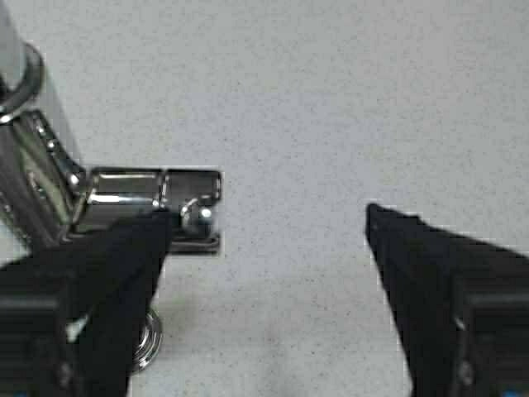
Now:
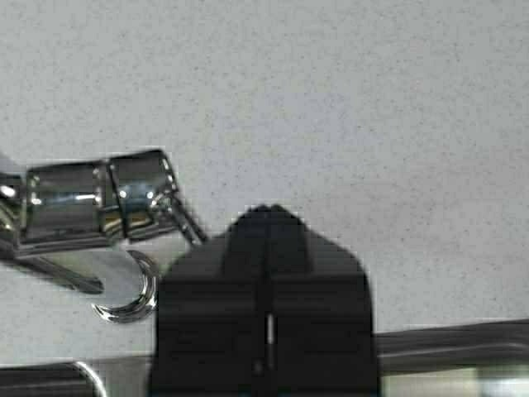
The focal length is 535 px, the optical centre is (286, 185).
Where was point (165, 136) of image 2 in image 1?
hidden
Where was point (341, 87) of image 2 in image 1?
[337, 169]
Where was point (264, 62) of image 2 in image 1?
[266, 139]
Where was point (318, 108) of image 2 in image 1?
[313, 186]
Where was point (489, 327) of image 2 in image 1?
out of view
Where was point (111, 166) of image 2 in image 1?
moved
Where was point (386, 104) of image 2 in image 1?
[378, 189]
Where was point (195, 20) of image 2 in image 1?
[204, 95]
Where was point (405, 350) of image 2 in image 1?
out of view
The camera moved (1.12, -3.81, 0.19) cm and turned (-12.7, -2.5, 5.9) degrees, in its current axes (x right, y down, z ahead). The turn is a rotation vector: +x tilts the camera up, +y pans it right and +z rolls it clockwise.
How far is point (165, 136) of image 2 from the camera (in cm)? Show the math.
In image 1: hidden, so can't triangulate
Depth by eye: about 42.5 cm
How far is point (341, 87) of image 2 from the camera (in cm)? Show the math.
In image 1: (337, 169)
Lens distortion: small
Corrected for the turn = (337, 169) rotated by (12.7, 2.5, -5.9) degrees = (355, 41)
Disparity in y = 41 - 87 = -46 px
Pixels from centre = 41 - 185 = -144 px
Depth = (focal length * move down - pixels from centre * move ahead) / disparity = (535 * (-3.81) - (-144) * 0.19) / (-46) = (-2038.35 - (-27.36)) / (-46) = -2010.99 / (-46) = 43.7 cm
